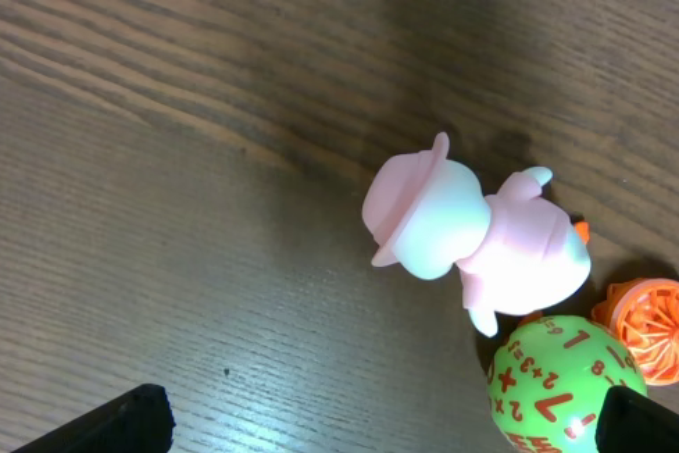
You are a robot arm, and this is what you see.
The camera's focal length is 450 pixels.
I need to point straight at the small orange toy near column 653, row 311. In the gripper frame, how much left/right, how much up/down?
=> 13.4 cm right and 5.0 cm down
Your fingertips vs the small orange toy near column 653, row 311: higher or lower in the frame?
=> lower
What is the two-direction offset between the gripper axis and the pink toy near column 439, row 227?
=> 2.6 cm right and 0.1 cm up
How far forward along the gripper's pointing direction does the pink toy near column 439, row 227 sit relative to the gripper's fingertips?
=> 9.6 cm
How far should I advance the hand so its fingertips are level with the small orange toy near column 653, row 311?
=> 11.1 cm
